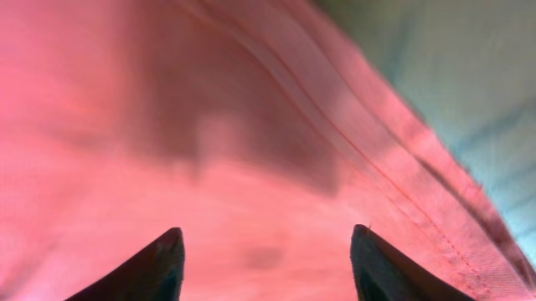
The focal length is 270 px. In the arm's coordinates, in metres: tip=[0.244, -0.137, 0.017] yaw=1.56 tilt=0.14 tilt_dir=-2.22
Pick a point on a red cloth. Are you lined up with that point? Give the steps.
Red cloth: pixel (203, 118)
Where the gripper would land: (273, 202)
Error right in the image ~ -0.029 m
Error up in the image ~ 0.039 m
Image right, in the arm's axes = (cos(yaw), sin(yaw)) = (cos(1.56), sin(1.56)) = (0.011, 1.000)
Image up, in the arm's axes = (-sin(yaw), cos(yaw)) = (-1.000, 0.011)
Move = error right * image right + error up * image up = -0.029 * (0.011, 1.000) + 0.039 * (-1.000, 0.011) = (-0.039, -0.029) m
Target = tip + move = (0.244, -0.137) + (-0.039, -0.029) = (0.205, -0.166) m
Length of the move = sqrt((-0.039)**2 + (-0.029)**2) = 0.049 m
Lined up (within 0.02 m)? 0.049 >= 0.02, so no
